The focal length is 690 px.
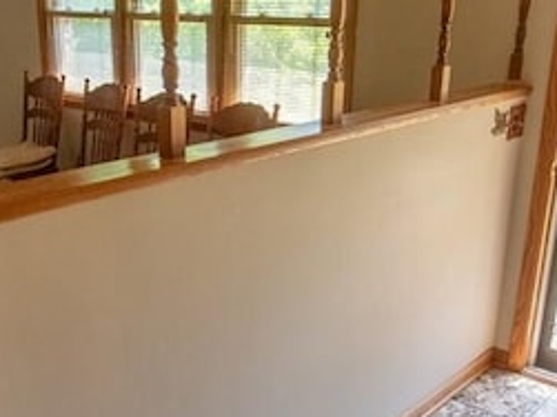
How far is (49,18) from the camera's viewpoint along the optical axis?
4.99 m

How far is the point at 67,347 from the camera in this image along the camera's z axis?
1405mm

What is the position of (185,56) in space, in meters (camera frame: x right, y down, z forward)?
(-0.57, -0.90, 4.21)

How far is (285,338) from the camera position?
2.01 meters

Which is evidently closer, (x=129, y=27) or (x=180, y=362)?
(x=180, y=362)

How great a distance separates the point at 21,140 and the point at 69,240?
14.3ft

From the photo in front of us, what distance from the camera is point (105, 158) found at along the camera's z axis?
178 inches

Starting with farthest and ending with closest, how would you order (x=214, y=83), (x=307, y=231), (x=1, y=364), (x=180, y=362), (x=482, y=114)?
(x=214, y=83) > (x=482, y=114) > (x=307, y=231) > (x=180, y=362) > (x=1, y=364)

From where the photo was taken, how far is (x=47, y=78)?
4.93m

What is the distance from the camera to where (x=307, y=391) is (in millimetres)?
2153

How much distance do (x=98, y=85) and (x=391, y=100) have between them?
2419 mm

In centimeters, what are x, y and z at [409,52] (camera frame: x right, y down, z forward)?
(57, -69, 321)

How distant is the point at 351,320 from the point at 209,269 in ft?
2.41

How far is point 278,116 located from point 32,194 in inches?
99.9

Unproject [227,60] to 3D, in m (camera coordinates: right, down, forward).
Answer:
(-0.30, -0.82, 3.97)

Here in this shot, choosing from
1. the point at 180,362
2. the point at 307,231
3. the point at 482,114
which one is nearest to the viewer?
the point at 180,362

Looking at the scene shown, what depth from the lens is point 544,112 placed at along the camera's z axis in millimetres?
2890

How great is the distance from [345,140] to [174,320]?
0.74 metres

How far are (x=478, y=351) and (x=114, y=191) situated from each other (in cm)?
219

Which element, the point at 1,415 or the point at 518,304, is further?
the point at 518,304

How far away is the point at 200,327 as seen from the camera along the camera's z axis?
1721mm

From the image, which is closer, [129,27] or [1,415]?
[1,415]

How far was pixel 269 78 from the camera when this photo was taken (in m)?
3.86
